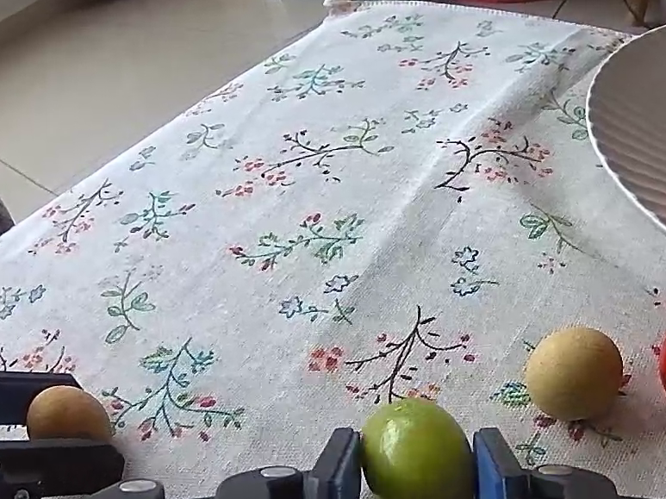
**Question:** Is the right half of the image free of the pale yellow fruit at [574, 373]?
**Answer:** no

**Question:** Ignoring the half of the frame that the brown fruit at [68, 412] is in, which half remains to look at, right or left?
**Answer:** right

